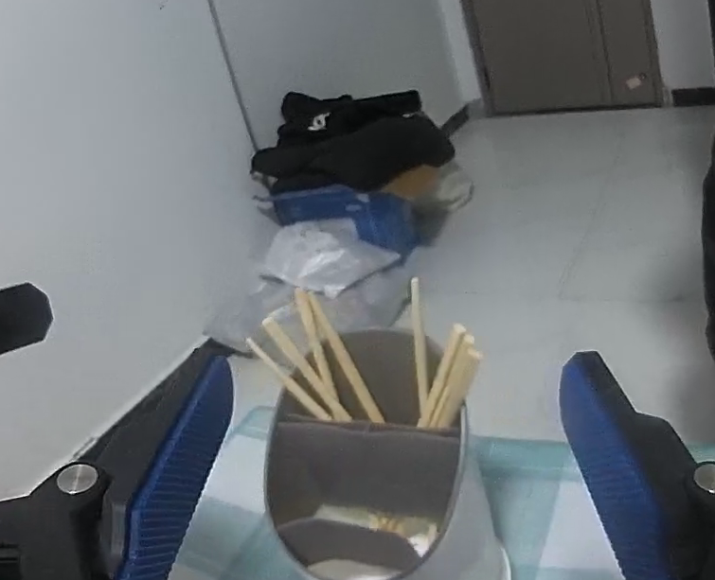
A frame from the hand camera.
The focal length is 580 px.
Operator: distance from camera to the point at (527,287)? Roughly is fine. Reply in plain English.
Robot: 1.4 m or so.
Operator: Which is closest to the camera between the point at (402,90) and the point at (162,67)? Reply in plain English.
Robot: Looks like the point at (162,67).
Operator: Checking: how far is the point at (259,153) from my camera right now? Roughly is fine. Reply in plain English.
Robot: The depth is 1.5 m.
Operator: the point at (103,348) vs the point at (424,49), which is further away
Reply in plain English.
Robot: It's the point at (424,49).
Operator: Estimate the distance that separates the point at (402,90) and the point at (500,345). Roughly is fine. Reply in plain English.
Robot: Straight line: 1.3 m.
Operator: Range to the point at (500,345)? Roughly is fine. Reply in plain English.
Robot: The point at (500,345) sits about 1.2 m away.
